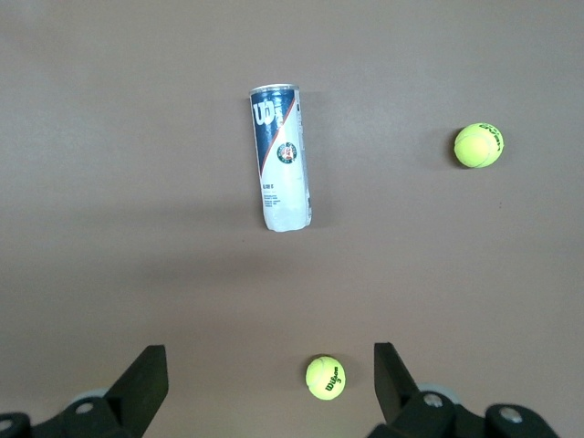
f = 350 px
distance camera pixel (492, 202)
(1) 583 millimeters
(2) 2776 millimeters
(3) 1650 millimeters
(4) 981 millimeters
1
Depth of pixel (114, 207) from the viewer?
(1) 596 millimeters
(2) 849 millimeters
1
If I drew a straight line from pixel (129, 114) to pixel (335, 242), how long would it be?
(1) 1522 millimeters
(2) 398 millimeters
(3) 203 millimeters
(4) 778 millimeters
2
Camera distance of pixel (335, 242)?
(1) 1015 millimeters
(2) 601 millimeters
2
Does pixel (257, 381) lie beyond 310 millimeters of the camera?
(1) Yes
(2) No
1
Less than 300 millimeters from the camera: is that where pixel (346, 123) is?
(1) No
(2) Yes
1
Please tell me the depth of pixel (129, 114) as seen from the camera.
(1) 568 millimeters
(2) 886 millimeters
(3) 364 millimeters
1
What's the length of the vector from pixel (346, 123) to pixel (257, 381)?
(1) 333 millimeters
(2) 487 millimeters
2
